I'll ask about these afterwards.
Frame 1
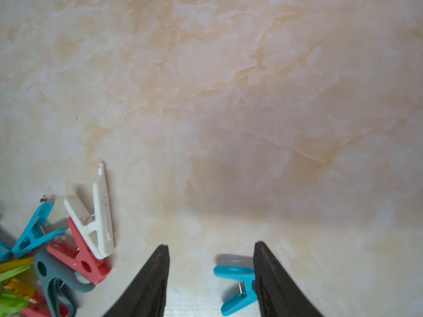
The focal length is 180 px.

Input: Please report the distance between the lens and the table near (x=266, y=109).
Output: 163 mm
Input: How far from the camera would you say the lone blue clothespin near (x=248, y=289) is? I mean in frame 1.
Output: 135 mm
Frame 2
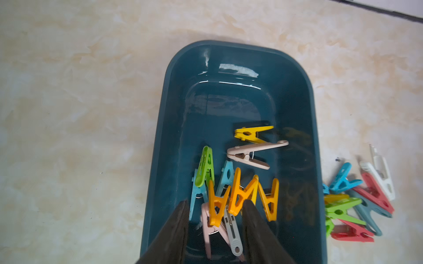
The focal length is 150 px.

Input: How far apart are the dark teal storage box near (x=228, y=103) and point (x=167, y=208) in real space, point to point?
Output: 144 mm
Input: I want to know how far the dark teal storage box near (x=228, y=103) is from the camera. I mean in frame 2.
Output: 211 mm
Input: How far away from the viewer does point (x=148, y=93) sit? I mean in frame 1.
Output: 178 mm
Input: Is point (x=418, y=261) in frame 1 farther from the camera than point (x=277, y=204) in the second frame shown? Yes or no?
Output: no
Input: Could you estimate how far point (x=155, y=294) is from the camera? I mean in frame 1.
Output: 80 mm
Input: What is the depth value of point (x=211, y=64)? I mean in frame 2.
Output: 190 mm
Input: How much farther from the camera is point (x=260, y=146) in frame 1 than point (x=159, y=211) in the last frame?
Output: 27 mm
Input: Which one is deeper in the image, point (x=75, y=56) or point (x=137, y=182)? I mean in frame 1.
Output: point (x=75, y=56)
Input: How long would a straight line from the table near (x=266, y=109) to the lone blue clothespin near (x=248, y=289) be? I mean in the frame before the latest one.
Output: 138 mm
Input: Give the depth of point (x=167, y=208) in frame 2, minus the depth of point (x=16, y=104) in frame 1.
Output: -37 mm
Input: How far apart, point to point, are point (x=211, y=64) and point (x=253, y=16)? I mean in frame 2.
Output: 139 mm
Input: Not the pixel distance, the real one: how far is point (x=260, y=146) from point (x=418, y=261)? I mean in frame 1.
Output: 141 mm
